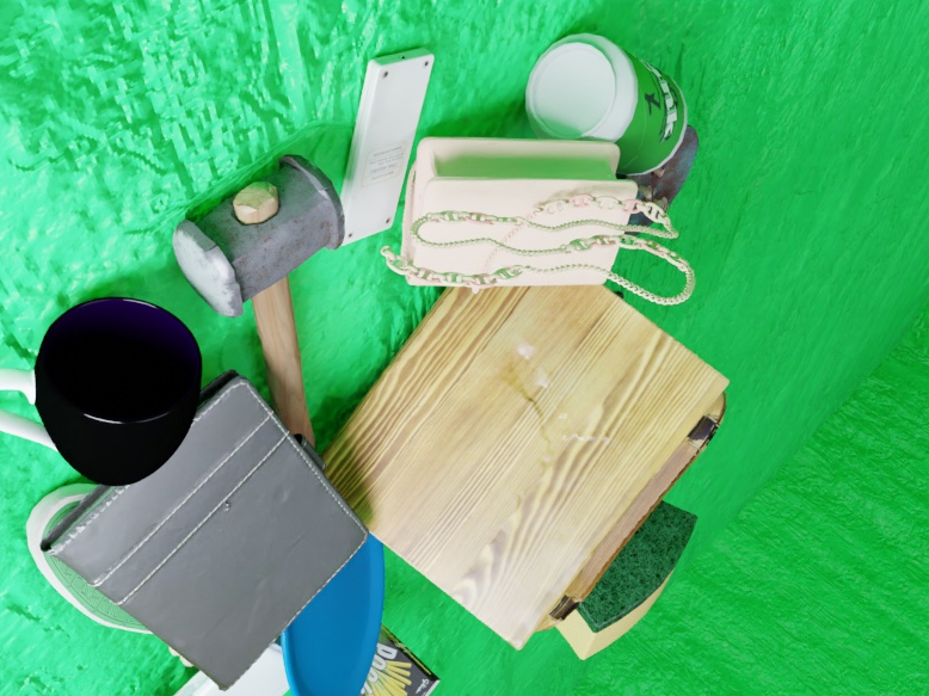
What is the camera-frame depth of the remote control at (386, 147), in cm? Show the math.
Edge pixels: (402, 52), (362, 238)
Physical size across the line of sight ≈ 12.5 cm
Size in the image = sqrt((402 - 362)^2 + (238 - 52)^2) = 190 px
Focal length ≈ 1100 px
Distance from the camera = focal length * physical size / size in the image = 1100 * 12.5 / 190 = 72.4 cm
